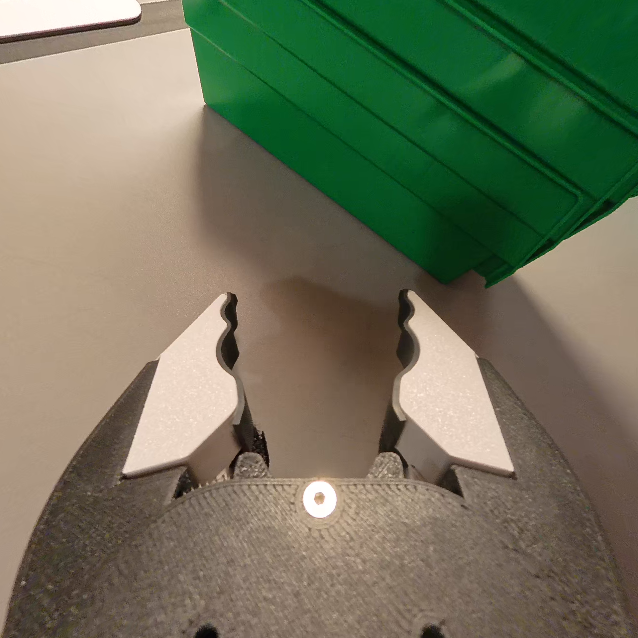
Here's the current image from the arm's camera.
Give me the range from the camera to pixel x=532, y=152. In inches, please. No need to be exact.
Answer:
5 in.
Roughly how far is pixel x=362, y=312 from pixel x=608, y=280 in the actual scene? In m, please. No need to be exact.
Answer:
~0.31 m
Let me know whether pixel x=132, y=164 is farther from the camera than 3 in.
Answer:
Yes.
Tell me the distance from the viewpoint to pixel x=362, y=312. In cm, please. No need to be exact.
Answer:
Pixel x=362, y=312 sits about 19 cm away.
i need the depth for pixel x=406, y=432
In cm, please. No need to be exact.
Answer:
The camera is 7 cm from pixel x=406, y=432.
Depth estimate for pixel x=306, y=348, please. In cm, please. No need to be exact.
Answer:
It's about 17 cm away.
